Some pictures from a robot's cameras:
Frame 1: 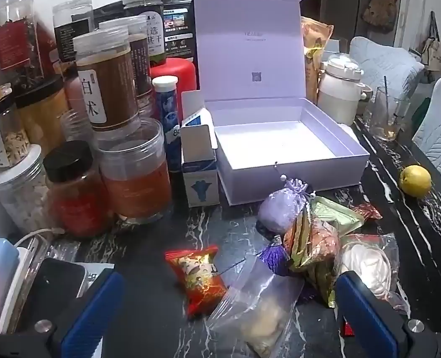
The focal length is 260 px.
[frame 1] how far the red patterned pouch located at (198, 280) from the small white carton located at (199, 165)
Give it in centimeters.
Roughly 13.3 centimeters.

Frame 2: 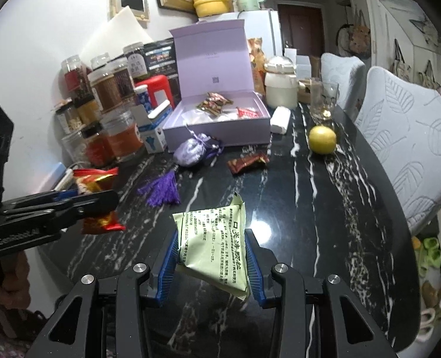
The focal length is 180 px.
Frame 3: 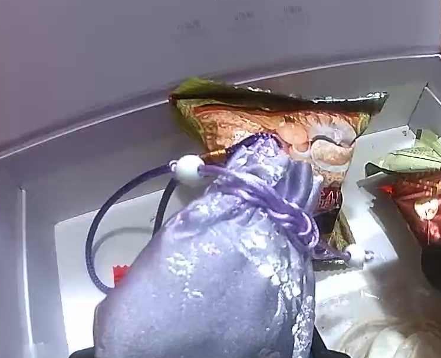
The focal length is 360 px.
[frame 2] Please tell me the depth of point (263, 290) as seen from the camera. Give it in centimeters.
Roughly 6.6 centimeters.

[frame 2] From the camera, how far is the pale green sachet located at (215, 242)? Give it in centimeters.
Roughly 10.6 centimeters.

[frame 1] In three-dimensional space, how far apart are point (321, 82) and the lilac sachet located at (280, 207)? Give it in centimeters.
Roughly 34.6 centimeters.

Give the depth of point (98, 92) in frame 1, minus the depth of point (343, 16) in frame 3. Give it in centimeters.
8.6 centimeters.

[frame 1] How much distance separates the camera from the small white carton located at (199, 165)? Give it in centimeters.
Roughly 29.7 centimeters.

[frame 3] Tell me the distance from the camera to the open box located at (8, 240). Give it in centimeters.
Roughly 11.4 centimeters.

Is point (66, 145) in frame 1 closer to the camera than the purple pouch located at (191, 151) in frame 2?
Yep.

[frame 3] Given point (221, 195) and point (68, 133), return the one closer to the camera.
Point (221, 195).

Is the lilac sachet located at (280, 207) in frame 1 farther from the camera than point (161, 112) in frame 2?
Nope.

